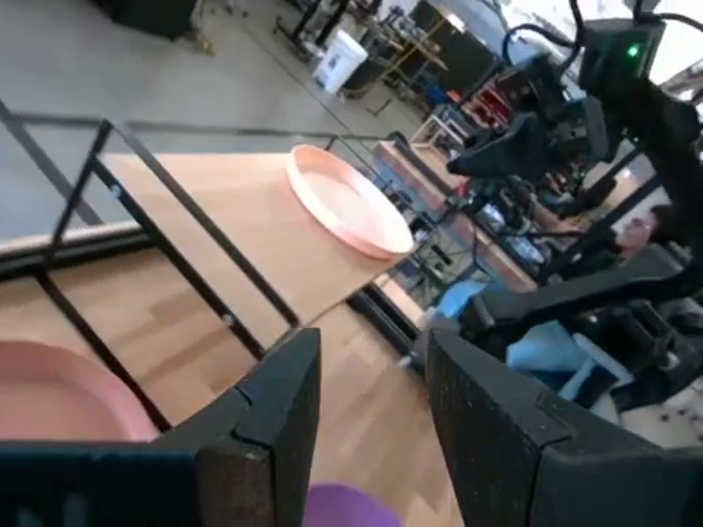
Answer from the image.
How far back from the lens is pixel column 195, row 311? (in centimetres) 52
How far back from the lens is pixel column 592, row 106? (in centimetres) 42
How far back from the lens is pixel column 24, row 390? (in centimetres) 34
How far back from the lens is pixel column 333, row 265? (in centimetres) 47
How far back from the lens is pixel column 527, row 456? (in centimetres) 6
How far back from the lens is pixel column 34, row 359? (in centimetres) 35
